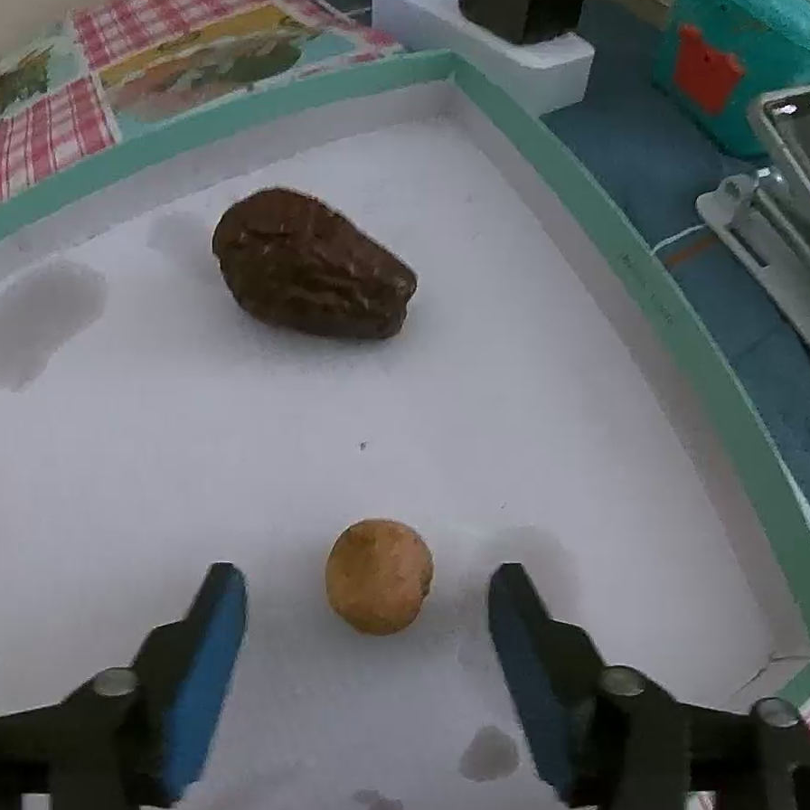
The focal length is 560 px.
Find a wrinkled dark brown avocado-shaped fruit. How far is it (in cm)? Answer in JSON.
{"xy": [315, 279], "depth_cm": 13.4}
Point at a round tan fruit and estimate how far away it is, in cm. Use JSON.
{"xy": [380, 578], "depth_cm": 11.0}
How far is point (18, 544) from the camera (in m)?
0.136
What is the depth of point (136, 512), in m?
0.138
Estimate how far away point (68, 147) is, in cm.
19.7
